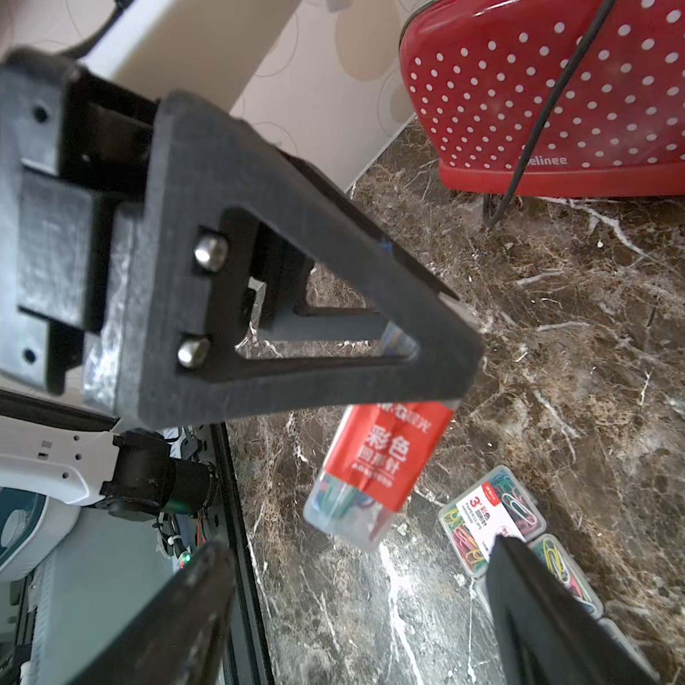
How close are the fingertips to the red toaster @ (585, 89), distance-wise in cm? -> 32.9
